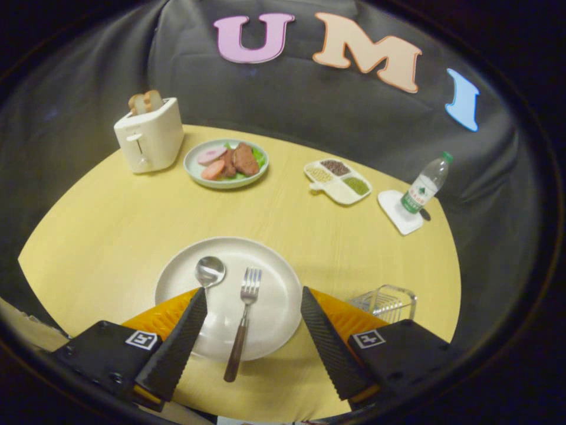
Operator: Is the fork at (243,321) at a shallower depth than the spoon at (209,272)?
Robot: yes
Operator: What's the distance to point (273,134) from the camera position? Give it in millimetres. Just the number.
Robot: 674
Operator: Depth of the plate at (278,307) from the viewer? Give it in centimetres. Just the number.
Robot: 24.4
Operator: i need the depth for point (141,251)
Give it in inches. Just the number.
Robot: 10.4
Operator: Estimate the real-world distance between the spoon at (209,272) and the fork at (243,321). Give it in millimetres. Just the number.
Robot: 98
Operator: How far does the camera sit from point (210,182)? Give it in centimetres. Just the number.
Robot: 37.4
